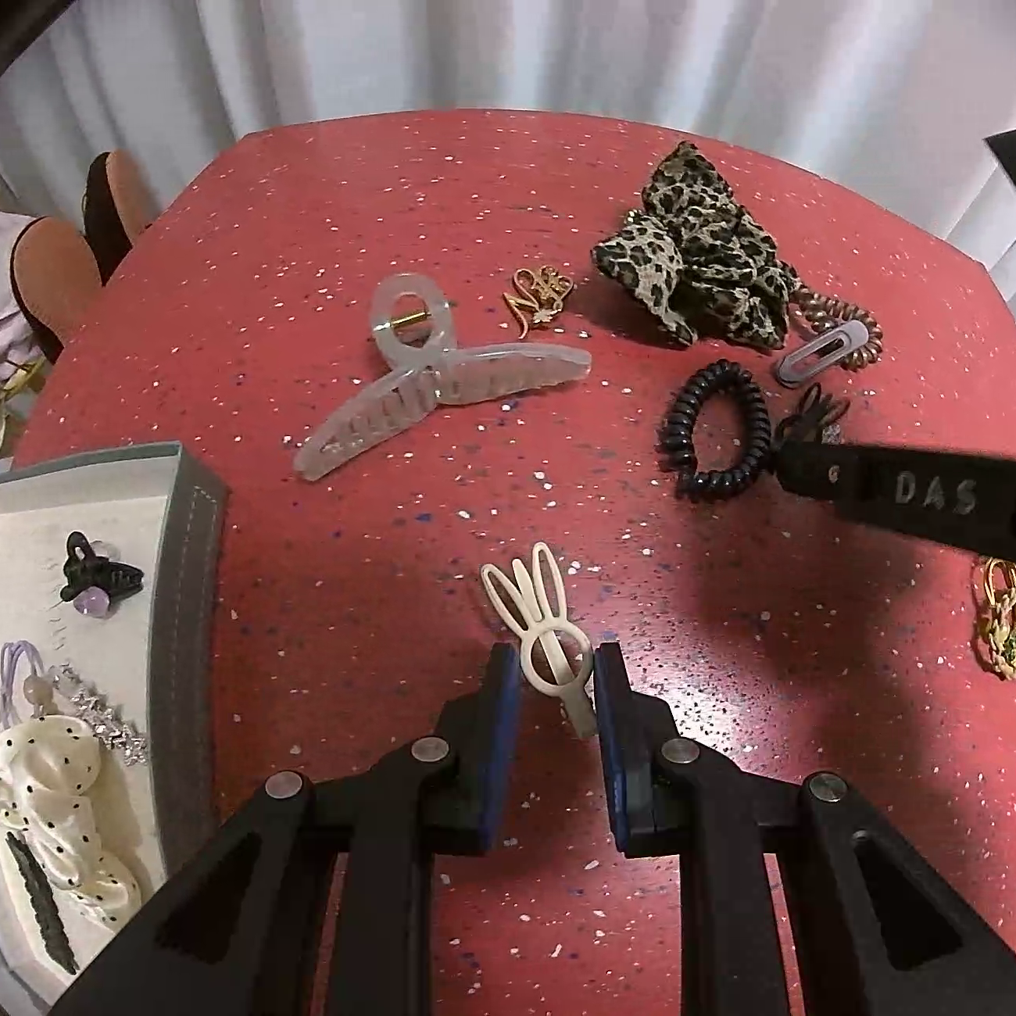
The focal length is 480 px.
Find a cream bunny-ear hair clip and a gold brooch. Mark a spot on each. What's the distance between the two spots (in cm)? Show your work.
Cream bunny-ear hair clip: at (537, 622), depth ~ 13.2 cm
Gold brooch: at (541, 291), depth ~ 19.0 cm
Gap in the image plane ~ 12.9 cm
Depth gap = 19.0 - 13.2 = 5.8 cm
Straight-line distance = sqrt(gap in the image plane**2 + depth gap**2) = sqrt(12.9**2 + 5.8**2) = 14.1 cm
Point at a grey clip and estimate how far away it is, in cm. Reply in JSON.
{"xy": [832, 347], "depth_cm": 19.0}
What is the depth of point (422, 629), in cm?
14.7
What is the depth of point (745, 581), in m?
0.161
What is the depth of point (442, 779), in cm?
7.3
